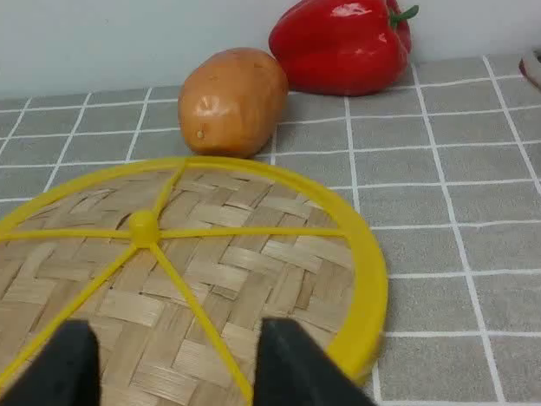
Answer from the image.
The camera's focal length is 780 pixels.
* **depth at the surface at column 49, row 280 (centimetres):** 36.1
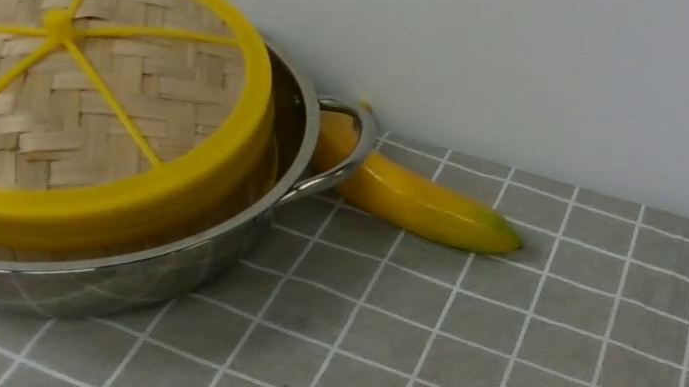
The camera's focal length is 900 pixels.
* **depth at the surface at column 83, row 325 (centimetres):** 51.5
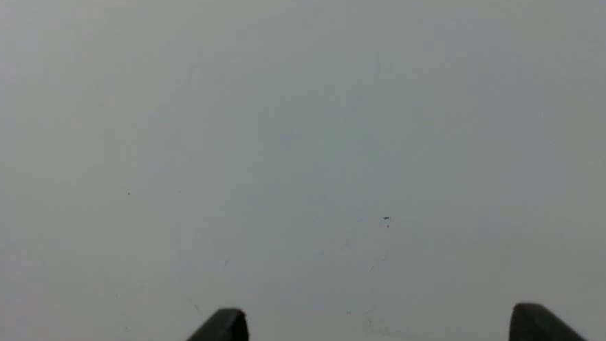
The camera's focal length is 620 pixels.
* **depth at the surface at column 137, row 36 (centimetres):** 53.6
